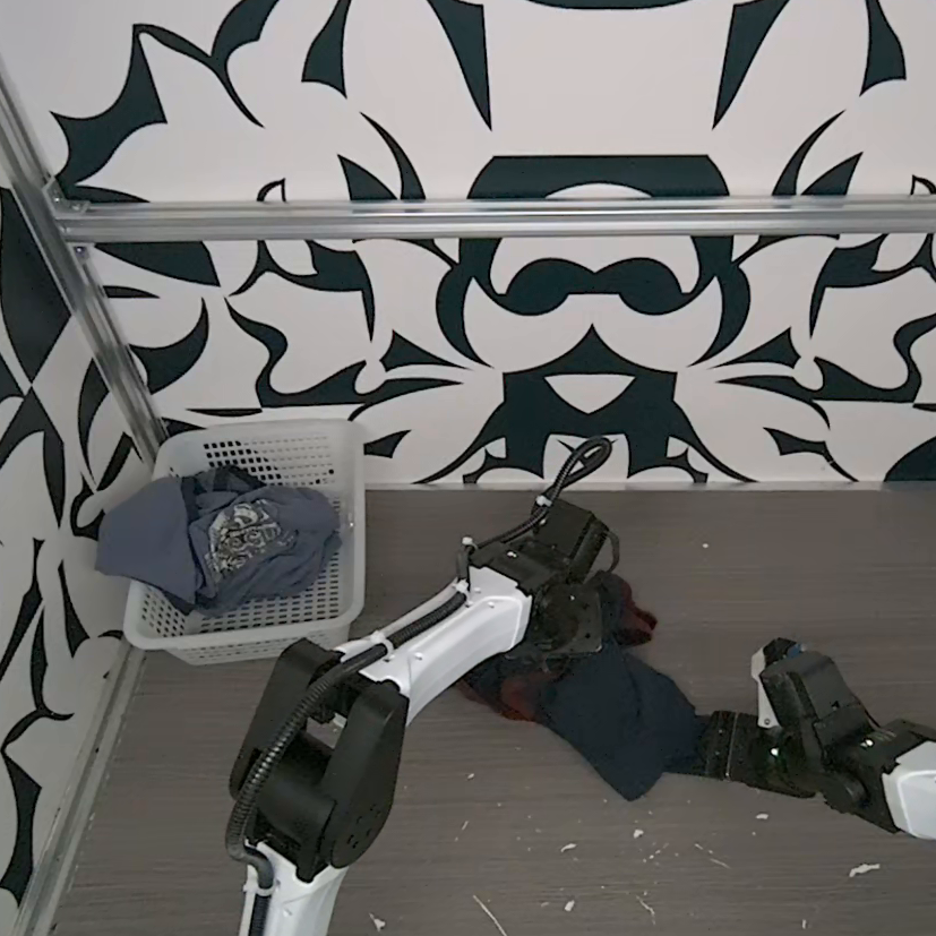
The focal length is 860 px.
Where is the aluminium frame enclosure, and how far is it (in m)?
(66, 221), 0.941 m
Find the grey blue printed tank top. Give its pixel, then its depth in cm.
(225, 540), 107.1 cm
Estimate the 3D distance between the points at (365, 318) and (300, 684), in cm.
65.1
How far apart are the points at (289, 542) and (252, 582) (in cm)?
7.1
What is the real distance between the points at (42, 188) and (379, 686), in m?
0.75
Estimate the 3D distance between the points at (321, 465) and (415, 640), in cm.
67.6
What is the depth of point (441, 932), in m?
0.85
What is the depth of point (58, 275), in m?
0.99
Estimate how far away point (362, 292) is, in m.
1.04
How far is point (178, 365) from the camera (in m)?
1.12
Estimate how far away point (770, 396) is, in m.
1.17
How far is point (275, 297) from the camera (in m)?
1.04
